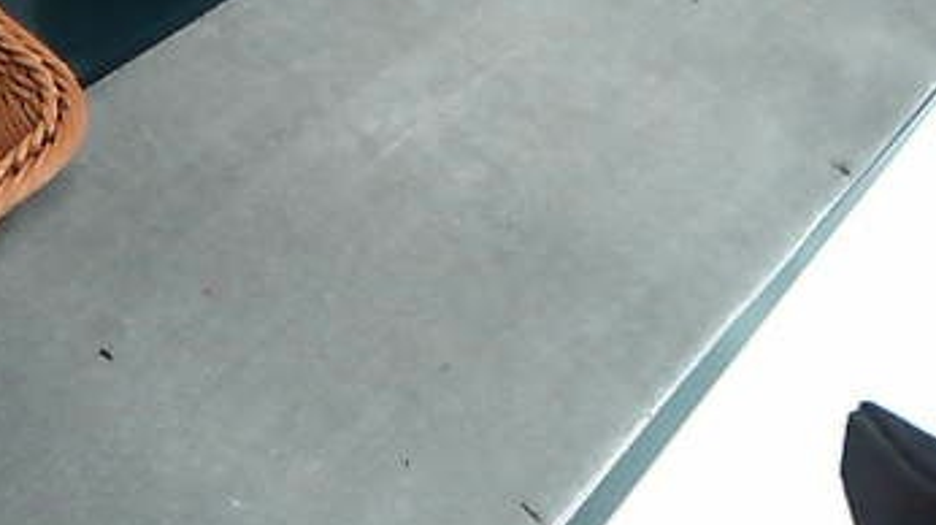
Q1. Find the basket and give the pixel. Answer in JSON.
A1. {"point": [22, 96]}

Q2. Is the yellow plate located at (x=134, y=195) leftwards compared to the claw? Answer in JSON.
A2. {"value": null}

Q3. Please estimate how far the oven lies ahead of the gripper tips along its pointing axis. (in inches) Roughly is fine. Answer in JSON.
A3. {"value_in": null}

